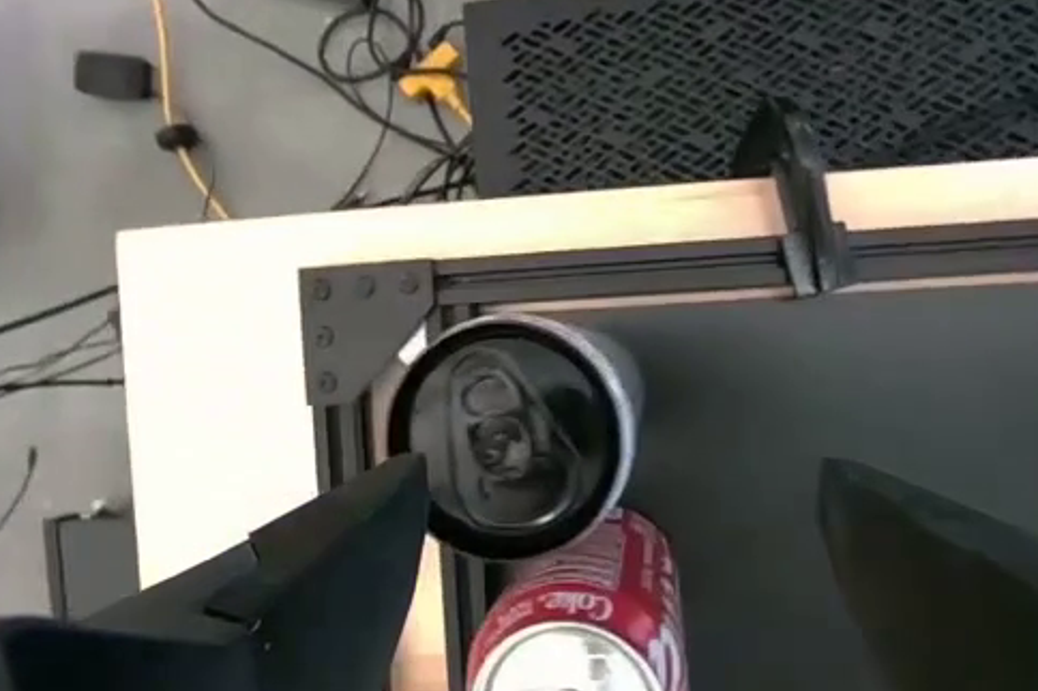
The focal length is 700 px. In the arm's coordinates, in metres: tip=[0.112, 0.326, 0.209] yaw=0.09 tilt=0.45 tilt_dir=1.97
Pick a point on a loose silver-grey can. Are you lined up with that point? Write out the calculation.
Loose silver-grey can: pixel (509, 440)
Where the gripper would land: (635, 471)
Offset right in the picture ~ -0.027 m
Offset up in the picture ~ 0.006 m
Picture right, in the arm's axes = (cos(yaw), sin(yaw)) = (cos(0.09), sin(0.09)) = (0.996, 0.090)
Picture up, in the arm's axes = (-sin(yaw), cos(yaw)) = (-0.090, 0.996)
Move = offset right * picture right + offset up * picture up = -0.027 * (0.996, 0.090) + 0.006 * (-0.090, 0.996) = (-0.027, 0.004) m
Target = tip + move = (0.112, 0.326) + (-0.027, 0.004) = (0.085, 0.330) m
Distance to move = sqrt((-0.027)**2 + 0.004**2) = 0.027 m
Lined up (within 0.02 m)? 0.027 >= 0.02, so no
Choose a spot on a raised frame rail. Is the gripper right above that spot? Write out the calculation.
Raised frame rail: pixel (940, 256)
Where the gripper would land: (635, 471)
Offset right in the picture ~ 0.117 m
Offset up in the picture ~ 0.076 m
Picture right, in the arm's axes = (cos(yaw), sin(yaw)) = (cos(0.09), sin(0.09)) = (0.996, 0.090)
Picture up, in the arm's axes = (-sin(yaw), cos(yaw)) = (-0.090, 0.996)
Move = offset right * picture right + offset up * picture up = 0.117 * (0.996, 0.090) + 0.076 * (-0.090, 0.996) = (0.110, 0.086) m
Target = tip + move = (0.112, 0.326) + (0.110, 0.086) = (0.222, 0.412) m
Distance to move = sqrt(0.110**2 + 0.086**2) = 0.140 m
Lined up (within 0.02 m)? 0.140 >= 0.02, so no
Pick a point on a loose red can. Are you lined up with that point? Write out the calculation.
Loose red can: pixel (565, 653)
Where the gripper would land: (635, 471)
Offset right in the picture ~ -0.021 m
Offset up in the picture ~ -0.050 m
Picture right, in the arm's axes = (cos(yaw), sin(yaw)) = (cos(0.09), sin(0.09)) = (0.996, 0.090)
Picture up, in the arm's axes = (-sin(yaw), cos(yaw)) = (-0.090, 0.996)
Move = offset right * picture right + offset up * picture up = -0.021 * (0.996, 0.090) + (-0.050) * (-0.090, 0.996) = (-0.016, -0.052) m
Target = tip + move = (0.112, 0.326) + (-0.016, -0.052) = (0.096, 0.274) m
Distance to move = sqrt((-0.016)**2 + (-0.052)**2) = 0.054 m
Lined up (within 0.02 m)? 0.054 >= 0.02, so no
